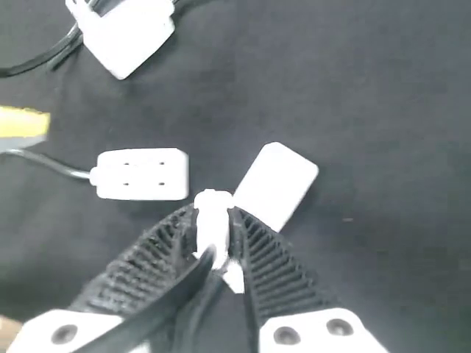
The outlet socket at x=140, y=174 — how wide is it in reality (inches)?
1.2
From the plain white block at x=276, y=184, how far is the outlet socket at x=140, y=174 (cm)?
7.7
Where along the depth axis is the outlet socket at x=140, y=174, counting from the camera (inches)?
7.5
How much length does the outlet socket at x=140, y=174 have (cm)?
5.9
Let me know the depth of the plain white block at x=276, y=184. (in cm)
18.3
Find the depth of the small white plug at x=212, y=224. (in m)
0.121
